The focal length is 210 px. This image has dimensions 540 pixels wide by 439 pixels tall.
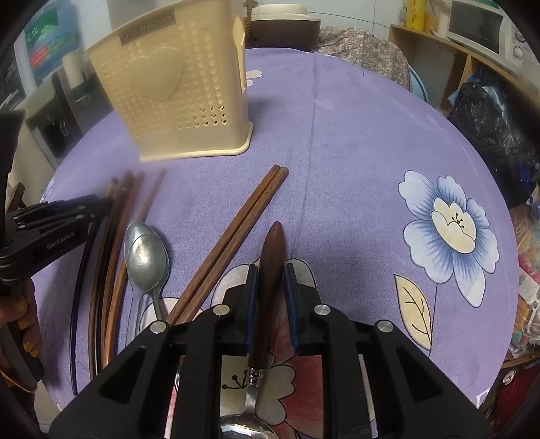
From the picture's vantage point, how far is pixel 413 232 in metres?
0.139

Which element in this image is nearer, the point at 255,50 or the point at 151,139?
the point at 151,139

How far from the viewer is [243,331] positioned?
6.7 cm

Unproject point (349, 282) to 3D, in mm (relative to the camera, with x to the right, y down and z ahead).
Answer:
(51, 41, 123)

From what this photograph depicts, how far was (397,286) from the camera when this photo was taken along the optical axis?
11.7 cm

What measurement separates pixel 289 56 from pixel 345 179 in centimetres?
42.9

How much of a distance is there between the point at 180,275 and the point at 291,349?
8.8cm

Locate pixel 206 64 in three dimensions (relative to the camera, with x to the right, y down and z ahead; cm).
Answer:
(-4.8, -11.4, 11.8)

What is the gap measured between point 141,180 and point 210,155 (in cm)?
8.0

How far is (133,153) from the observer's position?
0.216 m

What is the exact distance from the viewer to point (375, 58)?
1.632ft

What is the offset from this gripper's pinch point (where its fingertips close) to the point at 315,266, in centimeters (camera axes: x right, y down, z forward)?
(2.8, -0.5, 0.2)

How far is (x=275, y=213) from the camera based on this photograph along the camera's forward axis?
0.155 metres

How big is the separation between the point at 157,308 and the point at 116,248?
7.0 cm

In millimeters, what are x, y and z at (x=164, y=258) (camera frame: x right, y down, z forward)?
(-73, 28, 127)

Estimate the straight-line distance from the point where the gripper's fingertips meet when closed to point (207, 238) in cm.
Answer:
5.4

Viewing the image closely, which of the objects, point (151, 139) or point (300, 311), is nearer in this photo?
point (300, 311)

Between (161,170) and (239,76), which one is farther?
(161,170)

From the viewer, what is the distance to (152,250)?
0.125 m

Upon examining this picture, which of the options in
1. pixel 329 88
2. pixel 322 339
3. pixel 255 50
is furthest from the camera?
pixel 255 50

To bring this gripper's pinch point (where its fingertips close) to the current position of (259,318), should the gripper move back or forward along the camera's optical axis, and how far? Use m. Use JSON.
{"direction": "back", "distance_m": 0.018}

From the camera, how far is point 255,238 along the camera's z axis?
14.4 cm

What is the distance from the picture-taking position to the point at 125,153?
0.220 m

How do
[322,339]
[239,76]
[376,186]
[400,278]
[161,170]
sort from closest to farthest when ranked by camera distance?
1. [322,339]
2. [400,278]
3. [239,76]
4. [376,186]
5. [161,170]

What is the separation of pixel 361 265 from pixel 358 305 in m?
0.028

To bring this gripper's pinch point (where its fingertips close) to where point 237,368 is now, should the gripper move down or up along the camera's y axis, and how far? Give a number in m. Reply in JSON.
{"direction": "down", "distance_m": 0.051}

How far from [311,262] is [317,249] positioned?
0.011 metres
